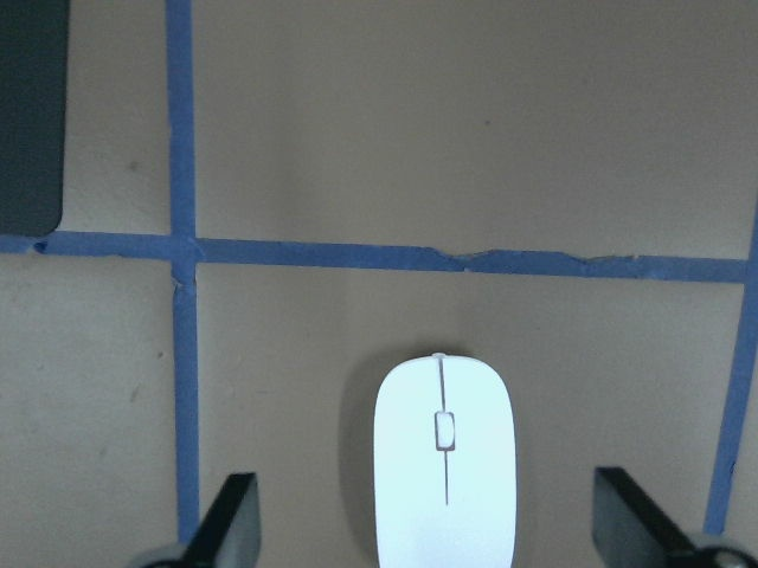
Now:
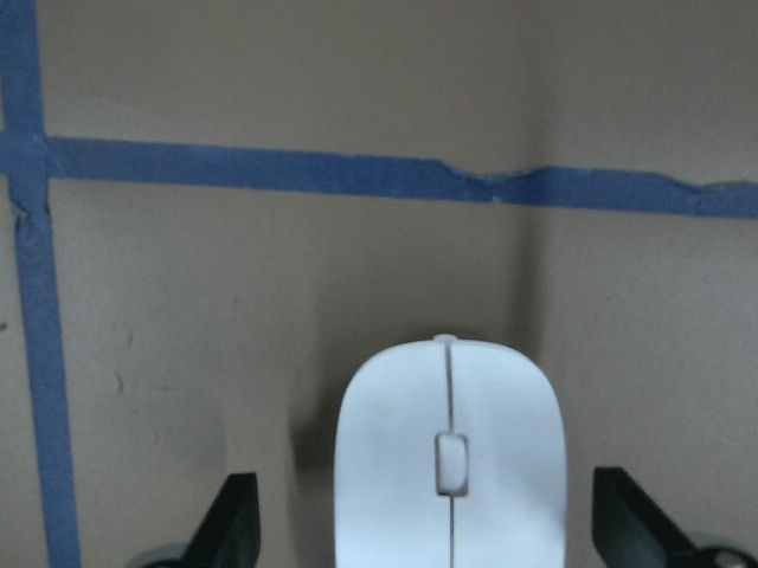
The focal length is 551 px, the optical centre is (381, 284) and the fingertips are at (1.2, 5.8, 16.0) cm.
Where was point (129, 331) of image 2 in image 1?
[241, 356]
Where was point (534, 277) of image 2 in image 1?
[491, 317]
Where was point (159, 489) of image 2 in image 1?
[255, 459]
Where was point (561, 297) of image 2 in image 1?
[509, 329]
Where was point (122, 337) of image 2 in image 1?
[236, 360]
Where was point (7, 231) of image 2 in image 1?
[169, 295]
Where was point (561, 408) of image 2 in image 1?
[511, 398]
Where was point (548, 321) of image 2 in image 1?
[502, 343]
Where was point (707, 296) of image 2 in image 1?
[599, 326]
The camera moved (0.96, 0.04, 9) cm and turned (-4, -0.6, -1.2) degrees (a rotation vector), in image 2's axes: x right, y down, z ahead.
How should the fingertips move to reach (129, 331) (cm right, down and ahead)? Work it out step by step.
Same point in image 1: (241, 356)
Lens distortion: small
Without the rotation = (241, 356) rotated by (4, 0.6, 1.2) degrees = (247, 314)
Parallax in x = 247 - 129 = 118 px
Pixels from centre = 247 - 381 = -134 px
Depth = (focal length * move right - pixels from centre * move ahead) / parallax = (551 * 0.96 - (-134) * 9) / 118 = (528.96 - (-1206)) / 118 = 1734.96 / 118 = 14.7 cm
Right of the camera = (x - centre x) * depth / focal length = (129 - 381) * 14.7 / 551 = -6.7 cm
Down from the camera = (y - centre y) * depth / focal length = (331 - 284) * 14.7 / 551 = 1.3 cm
From the fingertips = (right, down, depth) - fingertips = (-6.7, 1.3, 14.7) - (1.2, 5.8, 16.0) = (-7.9, -4.5, -1.3) cm
Between the fingers? no
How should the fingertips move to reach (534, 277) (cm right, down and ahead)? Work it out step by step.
Same point in image 1: (491, 317)
Lens distortion: small
Without the rotation = (491, 317) rotated by (4, 0.6, 1.2) degrees = (496, 281)
Parallax in x = 496 - 534 = -38 px
Pixels from centre = 496 - 381 = 115 px
Depth = (focal length * move right - pixels from centre * move ahead) / parallax = (551 * 0.96 - 115 * 9) / (-38) = (528.96 - 1035) / (-38) = -506.04 / (-38) = 13.3 cm
Right of the camera = (x - centre x) * depth / focal length = (534 - 381) * 13.3 / 551 = 3.7 cm
Down from the camera = (y - centre y) * depth / focal length = (277 - 284) * 13.3 / 551 = -0.2 cm
From the fingertips = (right, down, depth) - fingertips = (3.7, -0.2, 13.3) - (1.2, 5.8, 16.0) = (2.5, -6.0, -2.7) cm
Between the fingers? no
